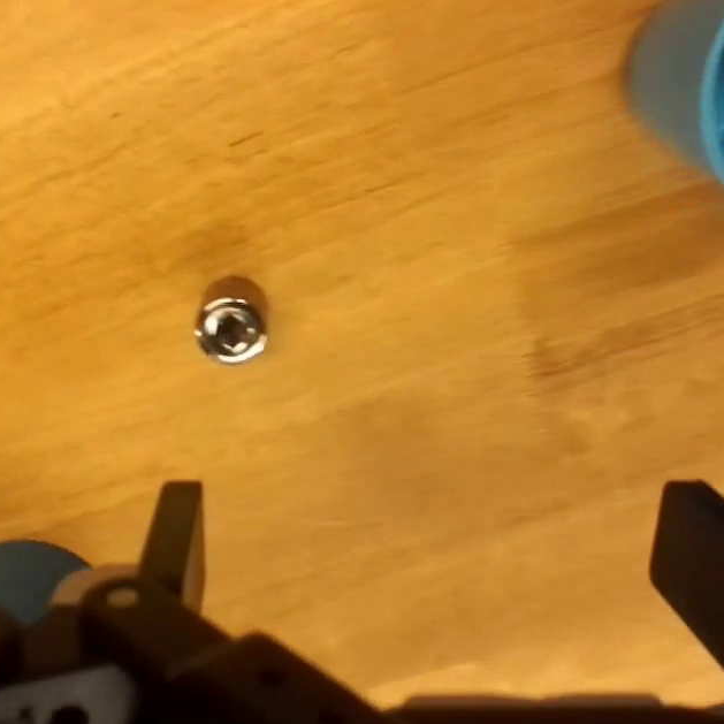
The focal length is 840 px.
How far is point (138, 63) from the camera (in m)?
0.301
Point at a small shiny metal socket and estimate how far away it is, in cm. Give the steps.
Pixel: (233, 312)
Endpoints: (231, 276), (231, 364)
Span in pixels = 364 − 276 = 88 px
Real span ≈ 3.5 cm
Depth = focal length × real span ÷ span in pixels = 840 × 3.5 ÷ 88 = 33.4 cm
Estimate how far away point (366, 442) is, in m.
0.366
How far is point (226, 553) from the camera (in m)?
0.389
